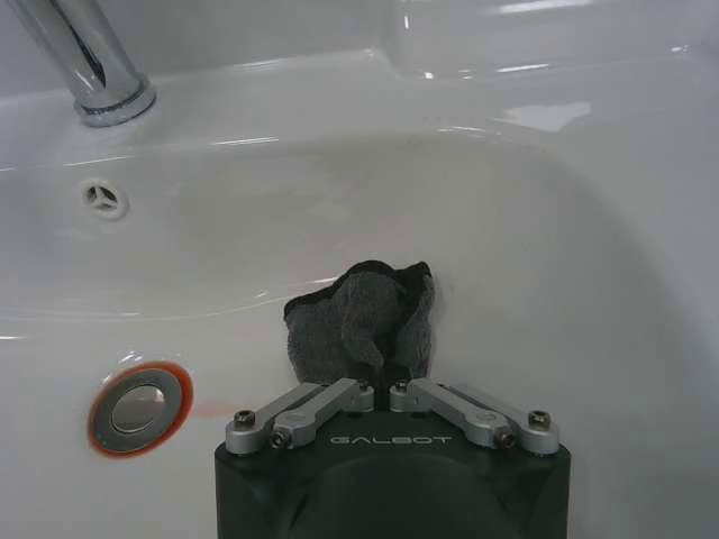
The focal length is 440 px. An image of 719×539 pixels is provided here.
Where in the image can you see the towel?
(362, 320)

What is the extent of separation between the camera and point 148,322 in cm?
30.9

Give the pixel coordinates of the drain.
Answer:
[138, 405]

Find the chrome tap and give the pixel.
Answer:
(88, 63)

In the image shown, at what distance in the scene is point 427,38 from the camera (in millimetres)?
286
